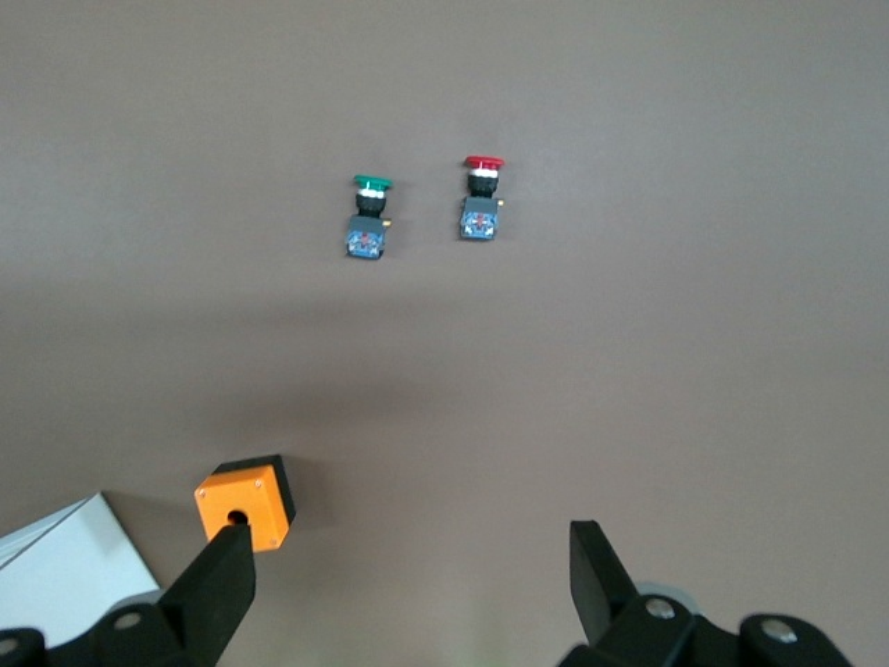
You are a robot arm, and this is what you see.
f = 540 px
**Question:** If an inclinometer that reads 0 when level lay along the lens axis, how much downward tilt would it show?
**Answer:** approx. 79 degrees

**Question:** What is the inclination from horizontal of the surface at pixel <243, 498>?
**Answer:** approx. 1 degree

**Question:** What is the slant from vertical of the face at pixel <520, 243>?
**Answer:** approx. 90 degrees

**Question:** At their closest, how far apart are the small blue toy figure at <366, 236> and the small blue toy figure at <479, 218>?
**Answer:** approx. 6.8cm

